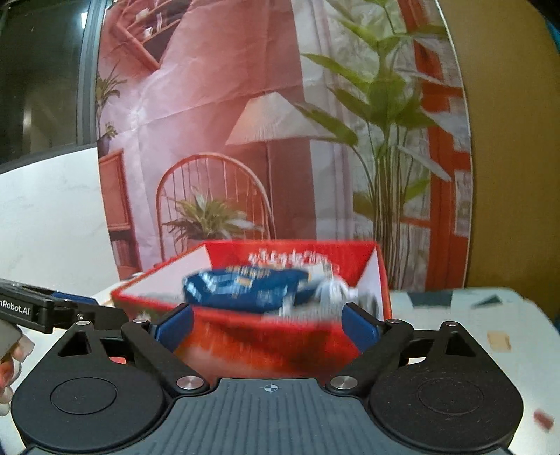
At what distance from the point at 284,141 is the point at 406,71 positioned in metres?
0.359

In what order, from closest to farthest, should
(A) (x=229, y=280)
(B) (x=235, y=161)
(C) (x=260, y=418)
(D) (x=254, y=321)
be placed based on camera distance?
1. (C) (x=260, y=418)
2. (D) (x=254, y=321)
3. (A) (x=229, y=280)
4. (B) (x=235, y=161)

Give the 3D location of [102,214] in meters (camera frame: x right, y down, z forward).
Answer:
(-0.816, -0.145, 1.115)

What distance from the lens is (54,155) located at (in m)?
0.938

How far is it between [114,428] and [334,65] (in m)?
0.690

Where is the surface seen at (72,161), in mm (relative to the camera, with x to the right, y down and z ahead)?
(-958, -407, 986)

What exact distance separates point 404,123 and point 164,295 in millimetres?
597

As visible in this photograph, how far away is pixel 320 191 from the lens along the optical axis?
62.0 centimetres

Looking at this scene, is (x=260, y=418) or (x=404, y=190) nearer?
(x=260, y=418)

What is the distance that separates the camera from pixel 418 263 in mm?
559

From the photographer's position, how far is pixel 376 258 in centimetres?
33.3

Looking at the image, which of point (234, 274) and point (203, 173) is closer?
point (234, 274)

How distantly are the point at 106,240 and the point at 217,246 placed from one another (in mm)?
960

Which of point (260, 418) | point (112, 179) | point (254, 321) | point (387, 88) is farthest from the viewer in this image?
point (112, 179)

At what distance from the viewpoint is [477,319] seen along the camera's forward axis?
0.322 meters

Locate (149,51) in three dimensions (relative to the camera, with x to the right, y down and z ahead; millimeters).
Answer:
(-418, -689, 679)

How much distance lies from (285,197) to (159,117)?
50.3 centimetres

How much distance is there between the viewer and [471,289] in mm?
427

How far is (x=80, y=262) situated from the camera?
1.060 meters

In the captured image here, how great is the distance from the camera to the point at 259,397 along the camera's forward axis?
0.172ft

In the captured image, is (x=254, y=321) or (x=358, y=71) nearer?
(x=254, y=321)

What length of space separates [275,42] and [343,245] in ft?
1.822

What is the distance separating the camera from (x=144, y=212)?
870 mm
